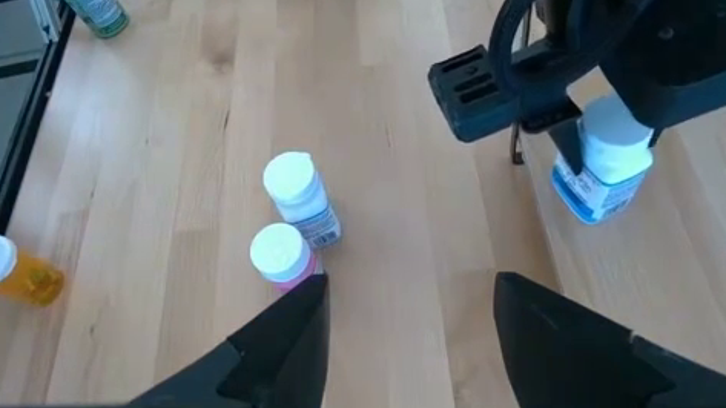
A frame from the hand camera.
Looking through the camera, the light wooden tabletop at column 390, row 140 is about 18 inches away.
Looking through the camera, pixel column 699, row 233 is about 13 inches away.
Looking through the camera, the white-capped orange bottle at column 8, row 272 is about 16 inches away.
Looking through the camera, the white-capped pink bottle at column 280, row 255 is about 13 inches away.
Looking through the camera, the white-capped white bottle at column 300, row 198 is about 14 inches away.
